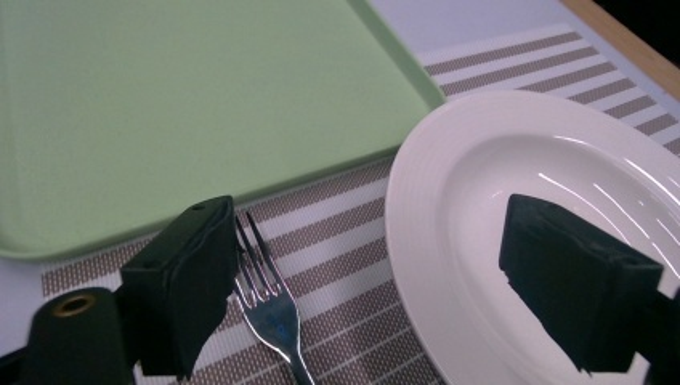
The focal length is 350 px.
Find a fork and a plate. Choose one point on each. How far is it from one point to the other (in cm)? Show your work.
Fork: pixel (265, 299), depth ≈ 16.5 cm
Plate: pixel (505, 141), depth ≈ 21.2 cm
Difference across the image ≈ 15.9 cm
Depth difference = 21.2 - 16.5 = 4.7 cm
Straight-line distance = sqrt(difference across the image^2 + depth difference^2) = sqrt(15.9^2 + 4.7^2) = 16.6 cm
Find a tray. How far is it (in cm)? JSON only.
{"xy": [178, 103], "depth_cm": 21.6}
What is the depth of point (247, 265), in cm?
17.1
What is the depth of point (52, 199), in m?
0.17
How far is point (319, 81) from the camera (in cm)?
24.8
